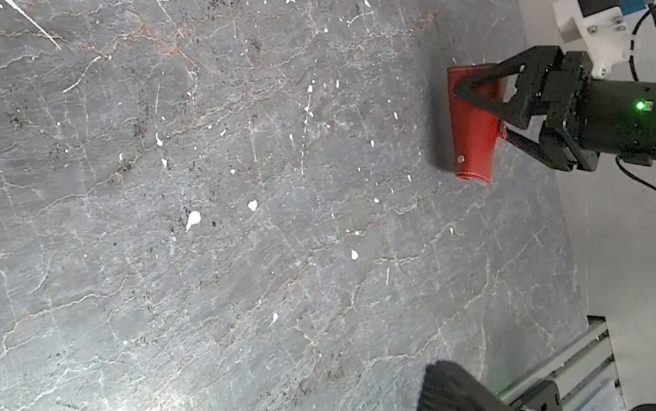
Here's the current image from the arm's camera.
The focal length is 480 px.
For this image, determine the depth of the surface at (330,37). about 428 mm
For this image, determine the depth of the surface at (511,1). about 756 mm
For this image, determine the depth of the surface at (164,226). about 283 mm
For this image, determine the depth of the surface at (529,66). about 465 mm
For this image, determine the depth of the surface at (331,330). about 391 mm
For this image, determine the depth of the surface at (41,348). about 225 mm
